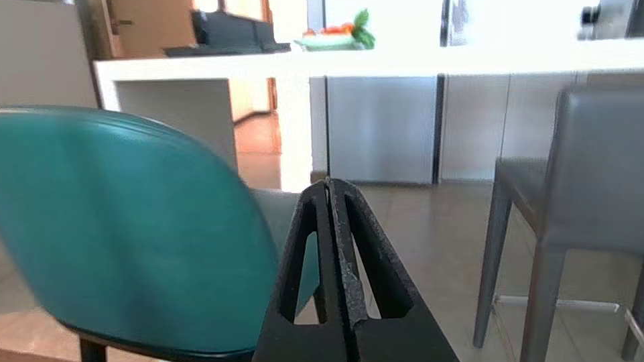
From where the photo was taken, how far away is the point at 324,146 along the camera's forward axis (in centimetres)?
268.5

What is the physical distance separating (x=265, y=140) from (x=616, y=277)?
2.786 metres

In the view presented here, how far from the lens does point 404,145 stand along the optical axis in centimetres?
255.2

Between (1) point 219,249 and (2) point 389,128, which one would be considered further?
(2) point 389,128

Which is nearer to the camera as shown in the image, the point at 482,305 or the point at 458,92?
the point at 482,305

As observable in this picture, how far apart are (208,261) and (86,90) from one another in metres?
2.145

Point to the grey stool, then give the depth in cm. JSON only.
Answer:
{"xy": [619, 171], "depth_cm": 68.5}

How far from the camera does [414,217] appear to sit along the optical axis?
218.1cm

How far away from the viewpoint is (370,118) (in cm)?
255.4

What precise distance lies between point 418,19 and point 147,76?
1.791 metres

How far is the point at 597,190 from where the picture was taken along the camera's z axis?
0.701 m

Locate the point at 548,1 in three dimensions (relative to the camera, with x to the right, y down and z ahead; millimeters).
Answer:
(1363, -1077, 2740)

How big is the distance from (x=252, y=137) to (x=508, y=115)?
2.163 m

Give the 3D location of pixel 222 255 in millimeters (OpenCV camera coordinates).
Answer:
(-98, 73, 417)

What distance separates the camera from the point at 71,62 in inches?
81.85

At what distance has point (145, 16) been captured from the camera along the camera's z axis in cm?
273.5

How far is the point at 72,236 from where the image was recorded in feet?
1.392

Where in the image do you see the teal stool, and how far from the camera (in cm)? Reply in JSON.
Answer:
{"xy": [110, 224], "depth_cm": 40.0}

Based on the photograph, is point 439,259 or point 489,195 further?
point 489,195
